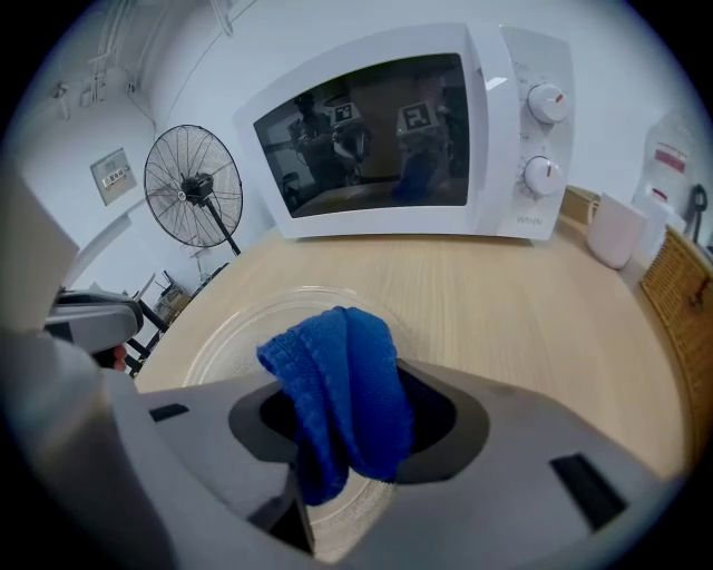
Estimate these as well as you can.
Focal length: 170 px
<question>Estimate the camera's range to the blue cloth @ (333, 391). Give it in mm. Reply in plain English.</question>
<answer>Roughly 67 mm.</answer>
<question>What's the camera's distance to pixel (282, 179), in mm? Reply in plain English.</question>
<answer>I'd estimate 228 mm.</answer>
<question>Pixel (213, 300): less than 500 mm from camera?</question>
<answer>Yes</answer>
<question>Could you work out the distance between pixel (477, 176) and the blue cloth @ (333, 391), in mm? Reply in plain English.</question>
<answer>I get 225 mm.</answer>
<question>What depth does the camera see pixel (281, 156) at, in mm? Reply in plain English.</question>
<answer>Depth: 200 mm.</answer>
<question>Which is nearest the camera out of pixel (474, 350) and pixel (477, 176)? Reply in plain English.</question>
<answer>Pixel (474, 350) sits closer.</answer>
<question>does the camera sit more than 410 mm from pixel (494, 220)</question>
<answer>No</answer>
